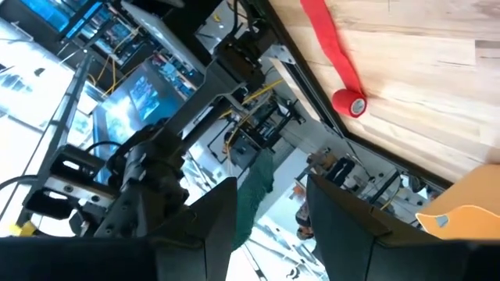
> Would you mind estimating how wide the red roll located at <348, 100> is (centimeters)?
~4.5cm
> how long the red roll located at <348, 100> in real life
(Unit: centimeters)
~6.6cm
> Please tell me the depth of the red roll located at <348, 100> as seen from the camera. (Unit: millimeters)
~475mm
